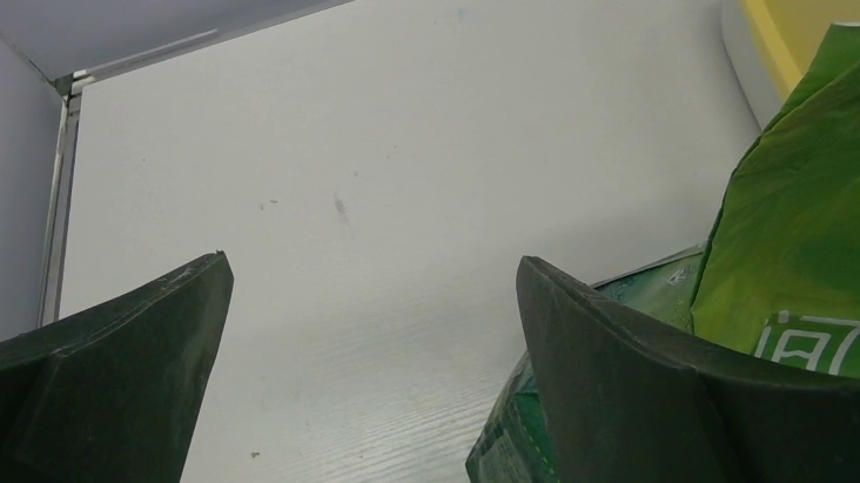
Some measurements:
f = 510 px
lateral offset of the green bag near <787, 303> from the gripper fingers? right: 14 cm
